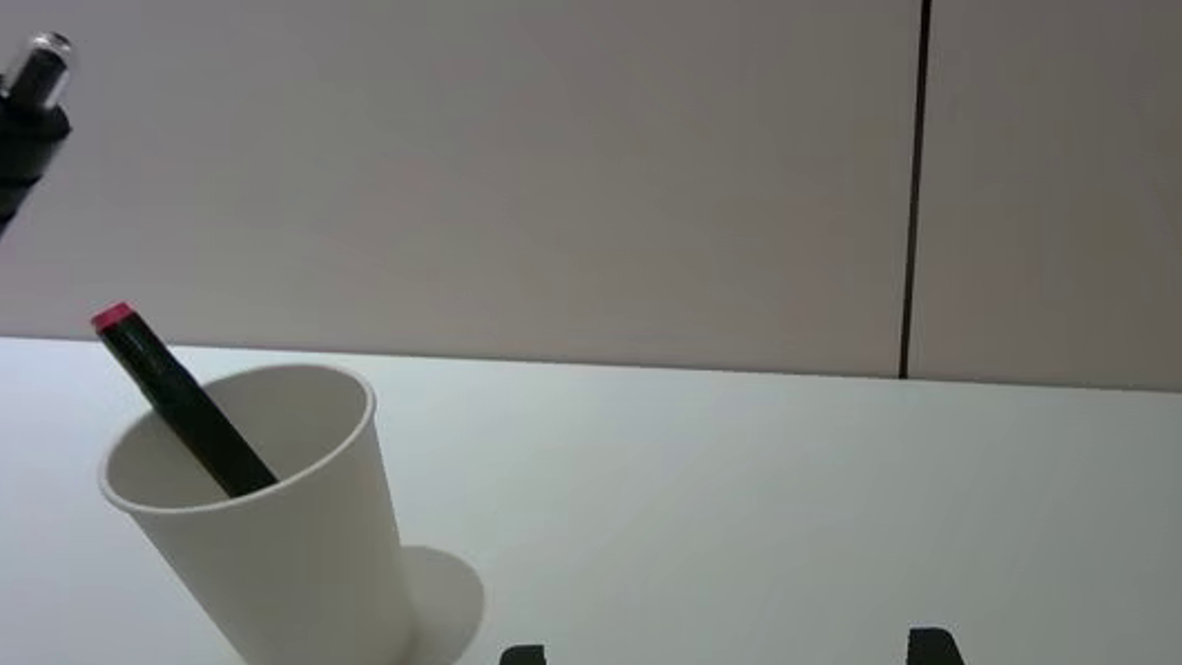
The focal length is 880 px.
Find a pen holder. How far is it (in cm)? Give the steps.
Location: (286, 543)
Opposite edges: (199, 603), (380, 451)
Apparent span = sqrt((380 - 199)**2 + (603 - 451)**2) = 236 px
Actual span ~ 7.9 cm
Distance from the camera = focal length * actual span / apparent span = 880 * 7.9 / 236 = 29.5 cm
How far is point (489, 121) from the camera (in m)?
0.456
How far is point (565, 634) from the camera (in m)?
0.364
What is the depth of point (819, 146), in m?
0.433
